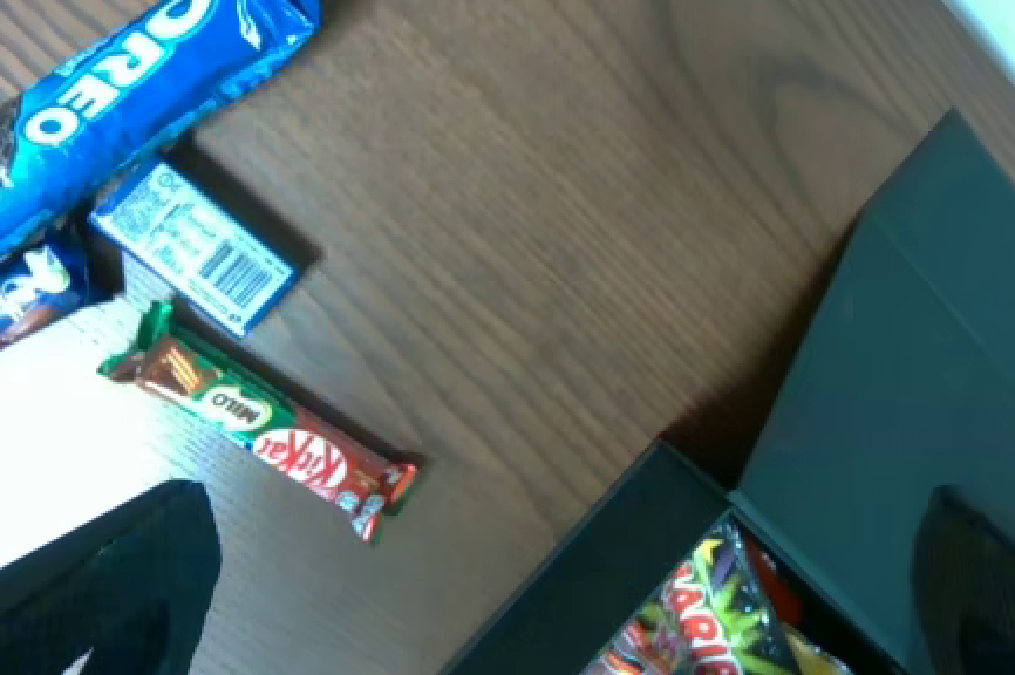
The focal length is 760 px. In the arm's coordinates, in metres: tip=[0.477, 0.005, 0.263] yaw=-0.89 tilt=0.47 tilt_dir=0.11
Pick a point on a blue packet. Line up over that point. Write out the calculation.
Blue packet: at (139, 87)
Where the gripper would land: (402, 289)
Offset right in the image ≈ -0.101 m
Offset up in the image ≈ 0.083 m
Image right, in the arm's axes = (cos(yaw), sin(yaw)) = (cos(-0.89), sin(-0.89)) = (0.629, -0.777)
Image up, in the arm's axes = (-sin(yaw), cos(yaw)) = (0.777, 0.629)
Move = offset right · image right + offset up · image up = -0.101 · (0.629, -0.777) + 0.083 · (0.777, 0.629) = (0.001, 0.131) m
Goal = tip + move = (0.477, 0.005) + (0.001, 0.131) = (0.478, 0.136) m
Length of the move = √(0.001² + 0.131²) = 0.131 m
Lined up before the move (within 0.02 m)? 0.131 ≥ 0.02, so no
